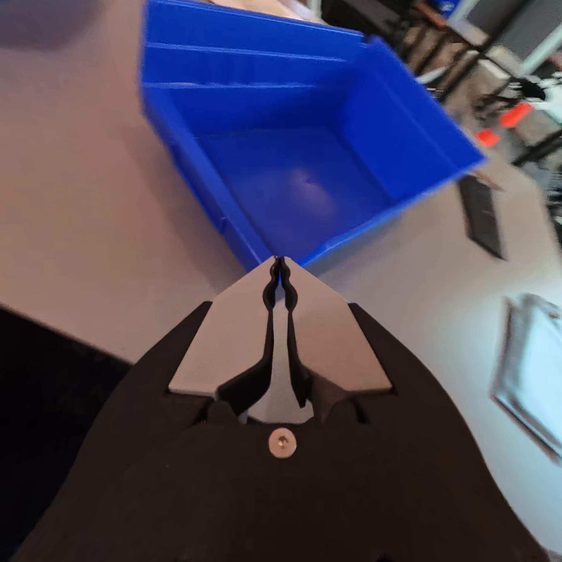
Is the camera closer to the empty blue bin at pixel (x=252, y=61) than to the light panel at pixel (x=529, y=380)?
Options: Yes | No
Yes
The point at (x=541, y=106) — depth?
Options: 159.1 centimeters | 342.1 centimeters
342.1 centimeters
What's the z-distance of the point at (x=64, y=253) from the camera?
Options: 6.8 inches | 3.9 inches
6.8 inches
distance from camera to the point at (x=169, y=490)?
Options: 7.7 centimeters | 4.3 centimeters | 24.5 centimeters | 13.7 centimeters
4.3 centimeters
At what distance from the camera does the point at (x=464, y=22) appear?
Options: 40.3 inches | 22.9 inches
22.9 inches
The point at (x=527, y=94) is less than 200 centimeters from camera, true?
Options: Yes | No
No
